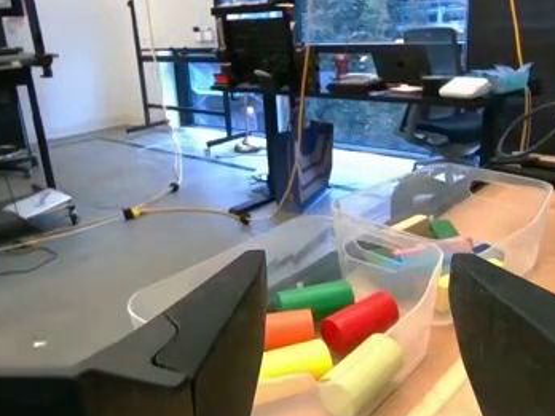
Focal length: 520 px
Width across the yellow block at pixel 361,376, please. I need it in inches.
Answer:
around 1.2in
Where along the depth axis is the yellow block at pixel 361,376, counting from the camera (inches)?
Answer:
around 12.9in
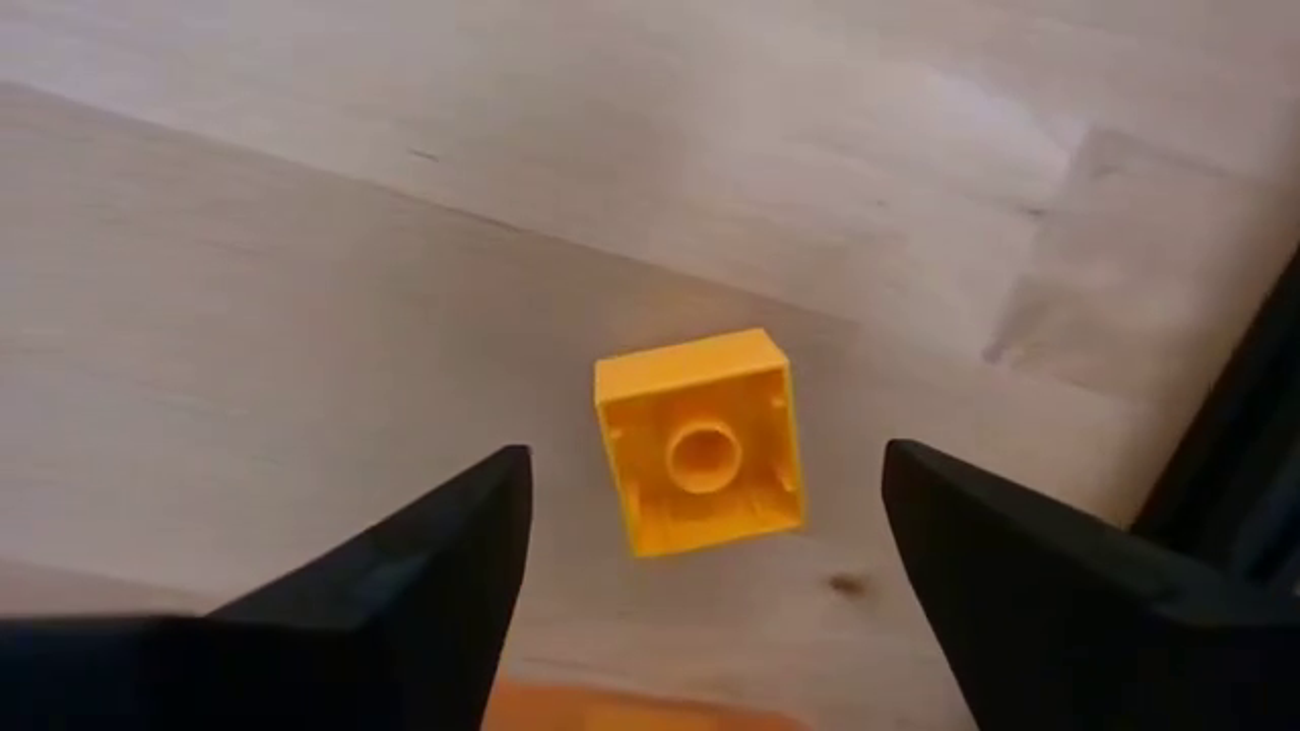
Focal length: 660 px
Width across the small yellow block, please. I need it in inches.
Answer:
around 1.3in
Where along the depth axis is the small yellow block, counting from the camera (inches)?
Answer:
around 4.4in
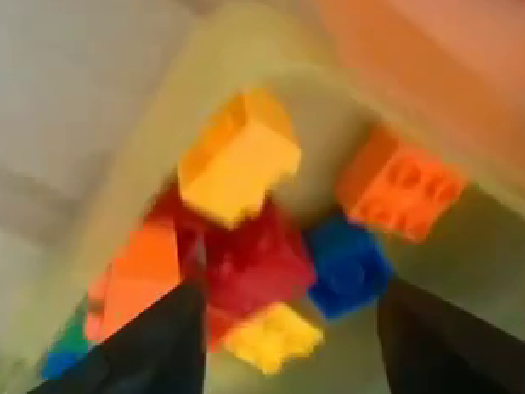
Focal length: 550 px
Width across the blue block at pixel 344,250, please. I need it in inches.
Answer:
around 1.0in
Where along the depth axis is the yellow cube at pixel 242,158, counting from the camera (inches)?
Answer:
around 6.0in
